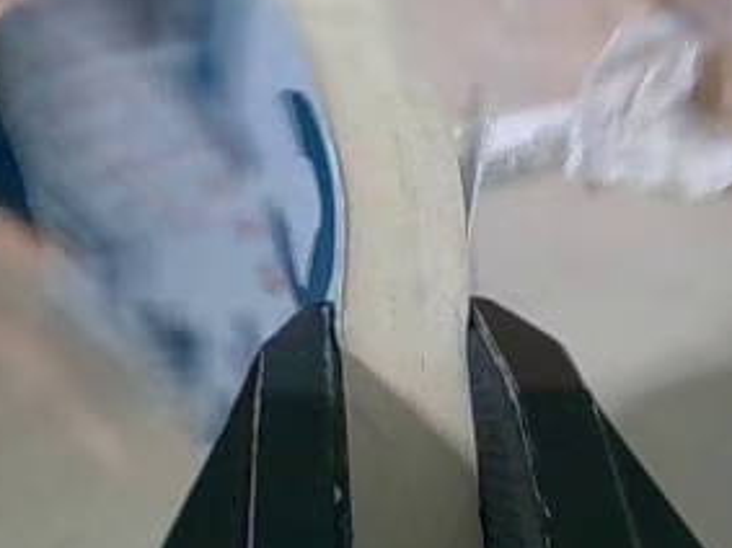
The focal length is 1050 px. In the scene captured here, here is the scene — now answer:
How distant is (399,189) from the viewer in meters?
0.113

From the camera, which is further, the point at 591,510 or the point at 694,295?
the point at 694,295

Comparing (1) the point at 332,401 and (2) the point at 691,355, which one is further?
(2) the point at 691,355

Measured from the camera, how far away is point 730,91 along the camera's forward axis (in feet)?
1.415

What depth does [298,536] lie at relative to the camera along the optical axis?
0.075 m

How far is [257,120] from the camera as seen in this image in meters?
0.155

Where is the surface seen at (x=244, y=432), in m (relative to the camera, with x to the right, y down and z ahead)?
(-0.010, 0.013, 0.084)

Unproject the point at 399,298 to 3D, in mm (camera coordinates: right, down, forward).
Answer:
(3, 2, 104)

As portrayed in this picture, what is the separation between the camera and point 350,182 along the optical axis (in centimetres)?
11.6

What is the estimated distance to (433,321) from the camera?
0.102 m

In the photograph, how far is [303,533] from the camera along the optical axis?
0.248 feet

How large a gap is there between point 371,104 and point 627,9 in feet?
1.525

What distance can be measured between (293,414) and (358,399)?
13 mm

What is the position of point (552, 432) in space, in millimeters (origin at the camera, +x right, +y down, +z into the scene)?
(14, 12, 84)

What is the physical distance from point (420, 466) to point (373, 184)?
1.33 inches

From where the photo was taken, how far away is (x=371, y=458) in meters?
0.093

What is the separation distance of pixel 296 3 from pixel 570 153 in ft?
1.342

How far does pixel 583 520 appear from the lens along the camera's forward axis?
3.07 inches

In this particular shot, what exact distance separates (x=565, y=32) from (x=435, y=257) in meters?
0.505
